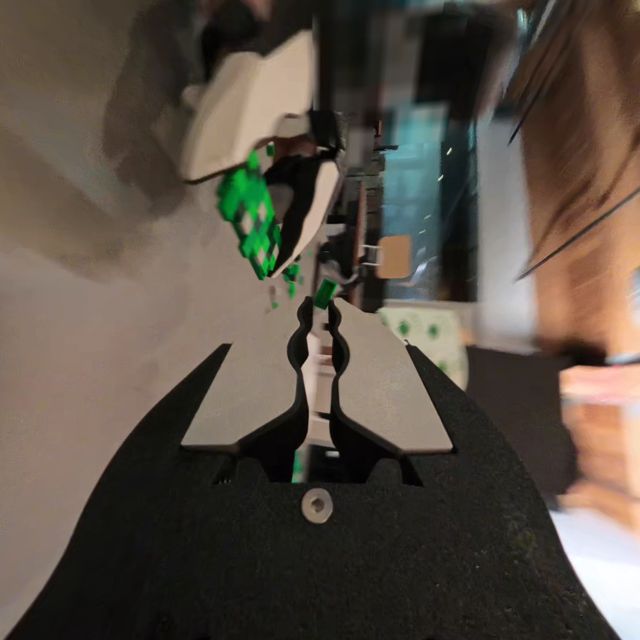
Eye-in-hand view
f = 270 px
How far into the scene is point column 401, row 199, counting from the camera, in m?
About 4.669 m.
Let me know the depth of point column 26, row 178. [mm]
Point column 26, row 178 sits about 104 mm away.
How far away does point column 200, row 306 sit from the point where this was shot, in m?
The depth is 0.215 m.
